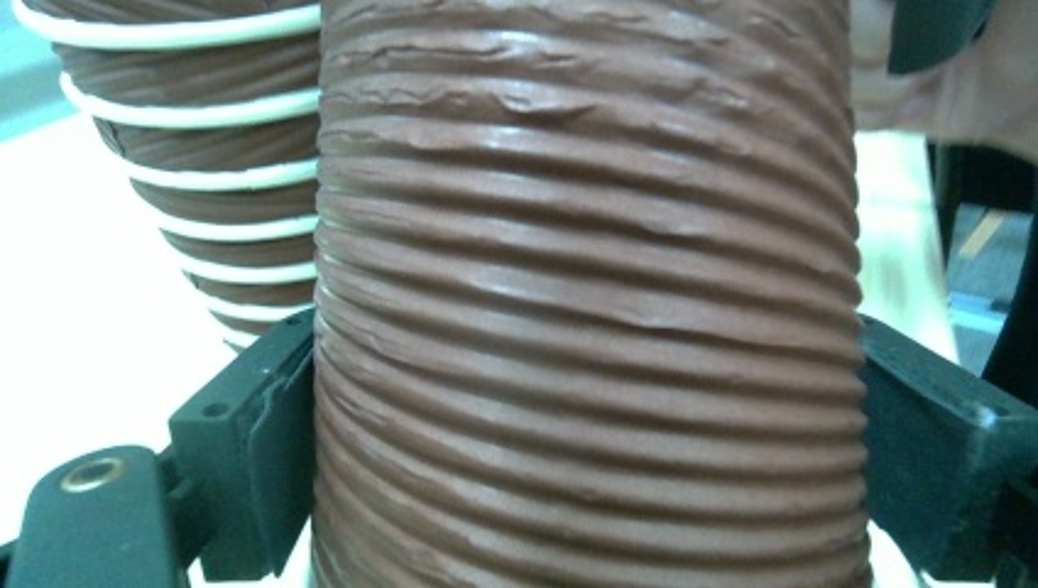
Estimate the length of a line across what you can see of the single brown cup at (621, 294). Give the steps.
Real size ≈ 6.7 cm
Endpoints: (319, 294), (858, 294)
Size in the image = 858 - 319 = 539 px
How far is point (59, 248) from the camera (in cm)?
29.2
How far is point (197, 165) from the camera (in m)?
0.117
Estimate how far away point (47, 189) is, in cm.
33.7
